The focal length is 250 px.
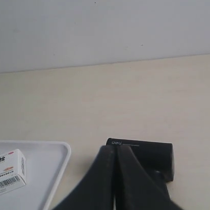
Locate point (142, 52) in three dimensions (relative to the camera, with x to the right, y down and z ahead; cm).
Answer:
(9.6, -13.2, 62.5)

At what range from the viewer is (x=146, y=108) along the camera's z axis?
49.9cm

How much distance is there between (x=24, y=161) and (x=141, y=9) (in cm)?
39.4

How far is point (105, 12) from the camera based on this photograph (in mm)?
571

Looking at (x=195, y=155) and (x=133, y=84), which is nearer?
(x=195, y=155)

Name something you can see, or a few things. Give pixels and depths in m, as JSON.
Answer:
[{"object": "tray", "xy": [56, 171], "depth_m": 0.433}, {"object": "scanner", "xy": [153, 155], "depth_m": 0.333}]

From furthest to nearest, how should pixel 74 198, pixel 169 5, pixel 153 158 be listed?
pixel 169 5, pixel 153 158, pixel 74 198

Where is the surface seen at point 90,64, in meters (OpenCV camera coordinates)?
(-0.040, -0.111, 0.685)

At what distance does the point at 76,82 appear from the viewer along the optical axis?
63.7 centimetres

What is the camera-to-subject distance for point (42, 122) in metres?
0.55

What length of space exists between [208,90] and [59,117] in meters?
0.31

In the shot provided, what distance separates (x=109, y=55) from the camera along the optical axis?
65.1 centimetres

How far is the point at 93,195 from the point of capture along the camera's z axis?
7.7 centimetres

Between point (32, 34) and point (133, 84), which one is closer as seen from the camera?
point (133, 84)

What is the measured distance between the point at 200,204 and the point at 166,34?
383 mm

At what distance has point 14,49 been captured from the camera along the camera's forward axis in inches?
27.62

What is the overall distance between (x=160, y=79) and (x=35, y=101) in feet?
0.99

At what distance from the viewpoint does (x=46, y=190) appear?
40.9 centimetres
